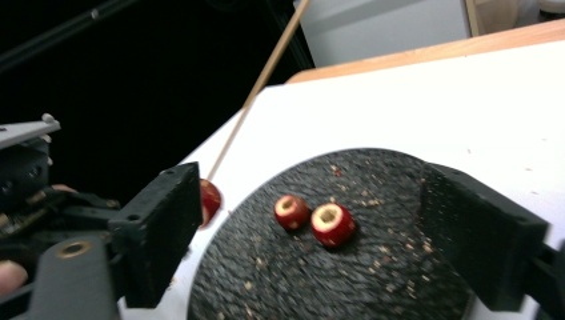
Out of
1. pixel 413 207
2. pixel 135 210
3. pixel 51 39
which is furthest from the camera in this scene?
pixel 51 39

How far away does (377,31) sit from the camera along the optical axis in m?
1.473

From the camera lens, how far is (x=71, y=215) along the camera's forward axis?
0.193 meters

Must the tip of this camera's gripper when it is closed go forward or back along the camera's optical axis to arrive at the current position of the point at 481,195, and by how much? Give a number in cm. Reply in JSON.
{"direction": "back", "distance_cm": 3.8}

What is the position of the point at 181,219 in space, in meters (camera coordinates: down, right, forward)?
(0.017, -0.029, 0.083)

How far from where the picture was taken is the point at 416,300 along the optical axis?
0.150 meters

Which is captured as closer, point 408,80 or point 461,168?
point 461,168

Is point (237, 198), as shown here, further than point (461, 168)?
Yes

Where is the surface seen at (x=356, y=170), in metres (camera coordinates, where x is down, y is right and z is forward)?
(0.009, 0.065, 0.253)

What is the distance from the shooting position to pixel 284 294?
20.1cm

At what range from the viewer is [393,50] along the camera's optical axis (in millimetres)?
1488

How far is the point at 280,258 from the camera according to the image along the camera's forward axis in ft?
0.752

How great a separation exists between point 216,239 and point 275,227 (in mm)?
58

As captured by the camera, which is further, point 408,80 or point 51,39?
point 51,39

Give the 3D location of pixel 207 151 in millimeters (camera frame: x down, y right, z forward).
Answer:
(-15, -141, 548)

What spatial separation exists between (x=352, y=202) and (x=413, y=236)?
0.202ft

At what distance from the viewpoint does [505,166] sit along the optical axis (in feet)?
0.659

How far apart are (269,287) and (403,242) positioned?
9.9 centimetres

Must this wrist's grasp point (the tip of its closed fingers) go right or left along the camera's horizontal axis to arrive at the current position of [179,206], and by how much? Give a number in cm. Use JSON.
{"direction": "left", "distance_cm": 3.8}

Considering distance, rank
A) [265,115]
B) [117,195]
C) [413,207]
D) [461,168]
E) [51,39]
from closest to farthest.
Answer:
[413,207], [461,168], [265,115], [51,39], [117,195]

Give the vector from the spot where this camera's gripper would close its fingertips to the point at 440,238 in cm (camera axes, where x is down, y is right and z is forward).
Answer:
(1.8, 4.0, -2.3)

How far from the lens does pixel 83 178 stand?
117.8 centimetres

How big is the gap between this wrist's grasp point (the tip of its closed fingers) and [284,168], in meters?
0.240

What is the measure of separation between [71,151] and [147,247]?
135.1 cm

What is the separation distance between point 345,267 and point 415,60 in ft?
1.150

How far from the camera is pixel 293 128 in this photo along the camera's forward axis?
429 millimetres

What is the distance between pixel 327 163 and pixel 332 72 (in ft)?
1.058
